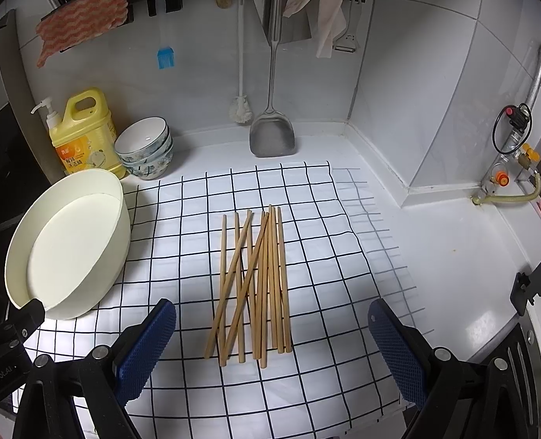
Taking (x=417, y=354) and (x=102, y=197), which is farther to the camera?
(x=102, y=197)

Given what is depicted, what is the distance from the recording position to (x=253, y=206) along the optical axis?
0.419 meters

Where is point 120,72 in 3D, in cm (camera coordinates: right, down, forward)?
(-29.9, -30.5, 34.8)

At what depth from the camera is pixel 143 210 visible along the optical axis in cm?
40.4

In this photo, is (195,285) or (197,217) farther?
(197,217)

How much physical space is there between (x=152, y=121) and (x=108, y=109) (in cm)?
10.3

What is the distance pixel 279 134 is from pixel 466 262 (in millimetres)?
467

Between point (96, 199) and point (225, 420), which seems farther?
point (96, 199)

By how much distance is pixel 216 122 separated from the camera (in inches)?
20.22

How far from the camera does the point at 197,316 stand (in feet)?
0.953

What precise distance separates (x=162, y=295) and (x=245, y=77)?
0.439m

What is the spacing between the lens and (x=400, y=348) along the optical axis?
70 mm

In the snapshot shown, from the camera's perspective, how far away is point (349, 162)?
1.710 ft

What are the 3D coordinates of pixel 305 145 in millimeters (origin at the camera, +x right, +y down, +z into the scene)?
(83, -179, 557)

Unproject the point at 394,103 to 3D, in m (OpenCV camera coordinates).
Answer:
(0.252, -0.244, 0.405)

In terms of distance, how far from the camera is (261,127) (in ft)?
1.504

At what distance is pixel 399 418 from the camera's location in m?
0.197

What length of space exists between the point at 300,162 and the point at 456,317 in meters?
0.410

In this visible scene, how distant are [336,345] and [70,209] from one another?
21.53 inches

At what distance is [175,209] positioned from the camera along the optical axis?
0.407 meters

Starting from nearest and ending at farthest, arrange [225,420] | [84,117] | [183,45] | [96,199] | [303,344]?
[225,420], [303,344], [84,117], [183,45], [96,199]

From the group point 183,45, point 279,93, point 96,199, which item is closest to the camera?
point 183,45

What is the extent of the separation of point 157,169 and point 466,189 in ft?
2.371
